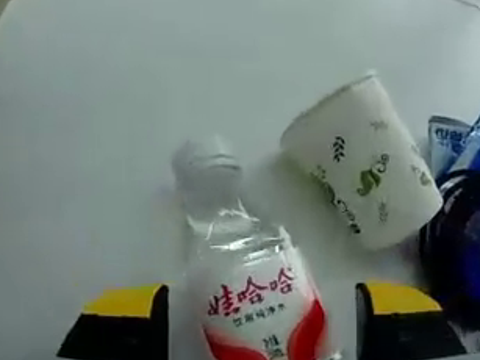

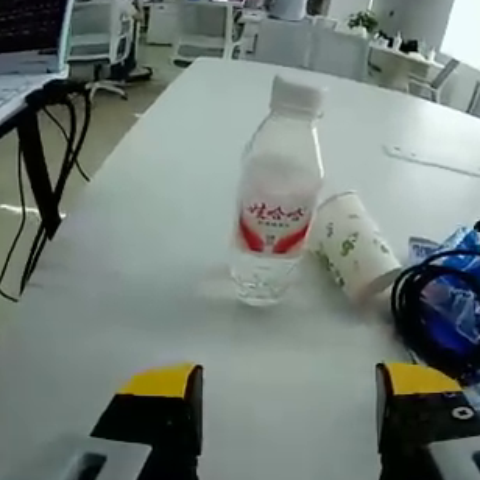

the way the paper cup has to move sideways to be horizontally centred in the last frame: left.
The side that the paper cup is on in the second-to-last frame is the right.
